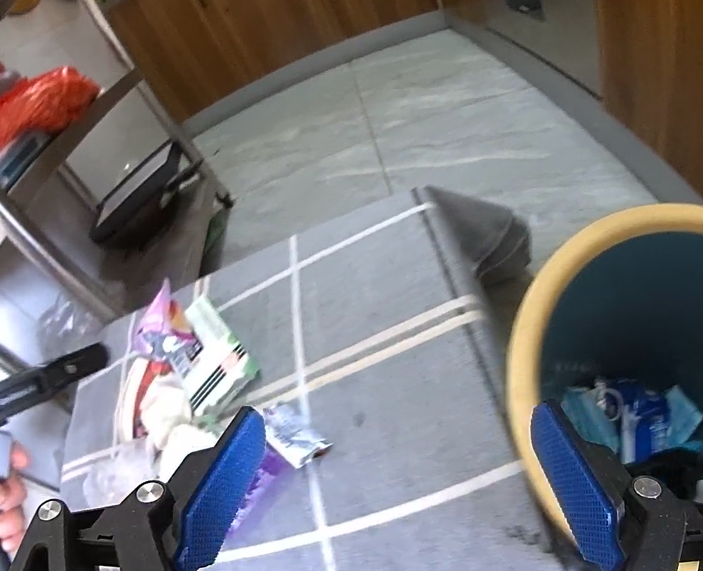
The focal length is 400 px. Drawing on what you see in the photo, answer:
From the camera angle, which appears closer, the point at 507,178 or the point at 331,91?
the point at 507,178

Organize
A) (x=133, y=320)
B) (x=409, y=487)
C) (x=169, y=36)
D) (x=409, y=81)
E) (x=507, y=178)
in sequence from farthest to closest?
(x=169, y=36)
(x=409, y=81)
(x=507, y=178)
(x=133, y=320)
(x=409, y=487)

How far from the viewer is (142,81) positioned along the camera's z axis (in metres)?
0.723

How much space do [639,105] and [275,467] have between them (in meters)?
0.667

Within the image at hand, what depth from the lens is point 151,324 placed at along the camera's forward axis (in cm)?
30.9

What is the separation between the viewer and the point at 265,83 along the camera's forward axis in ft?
4.848

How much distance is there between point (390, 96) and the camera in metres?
1.082

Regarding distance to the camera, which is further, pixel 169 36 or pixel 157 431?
pixel 169 36

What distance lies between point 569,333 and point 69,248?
42.29 inches

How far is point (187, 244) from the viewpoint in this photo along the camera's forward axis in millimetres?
767

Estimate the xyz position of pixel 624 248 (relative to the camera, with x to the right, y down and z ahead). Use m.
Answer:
(0.194, -0.029, 0.234)

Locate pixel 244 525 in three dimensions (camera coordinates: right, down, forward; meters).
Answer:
(-0.083, 0.171, 0.242)

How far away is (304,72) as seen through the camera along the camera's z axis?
146.3 cm

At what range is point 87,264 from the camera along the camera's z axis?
0.883 m

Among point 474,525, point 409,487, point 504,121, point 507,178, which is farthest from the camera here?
point 504,121

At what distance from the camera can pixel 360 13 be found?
4.228 feet

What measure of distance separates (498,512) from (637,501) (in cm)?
15.6

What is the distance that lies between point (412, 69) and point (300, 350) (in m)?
1.173

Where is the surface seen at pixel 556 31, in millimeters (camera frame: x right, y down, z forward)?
(384, -515, 587)

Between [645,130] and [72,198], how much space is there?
4.231 feet

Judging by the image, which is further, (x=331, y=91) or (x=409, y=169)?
(x=331, y=91)

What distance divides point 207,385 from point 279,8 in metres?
1.486

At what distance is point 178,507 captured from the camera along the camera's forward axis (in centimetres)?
6.9
